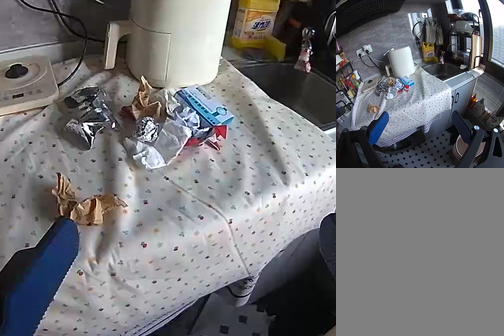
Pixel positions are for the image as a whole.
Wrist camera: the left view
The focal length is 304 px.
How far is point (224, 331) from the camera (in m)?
1.068
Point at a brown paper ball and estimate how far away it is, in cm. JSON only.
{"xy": [86, 202], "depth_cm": 35.6}
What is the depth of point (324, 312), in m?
1.154
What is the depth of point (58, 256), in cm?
9.4
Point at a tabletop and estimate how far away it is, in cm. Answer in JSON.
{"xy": [247, 211], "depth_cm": 43.5}
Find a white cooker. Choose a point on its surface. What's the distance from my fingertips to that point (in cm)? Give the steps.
Where the fingertips would meet: pixel (196, 212), depth ≈ 13.1 cm
White cooker: pixel (180, 28), depth ≈ 58.9 cm
Forward = object depth − fingertip depth = 58.9 − 13.1 = 45.8 cm
Right of the fingertips ≈ -3.3 cm
Down from the fingertips ≈ -24.6 cm
Distance = √(forward² + right² + down²) = √(45.8² + (-3.3)² + (-24.6)²) = 52.1 cm
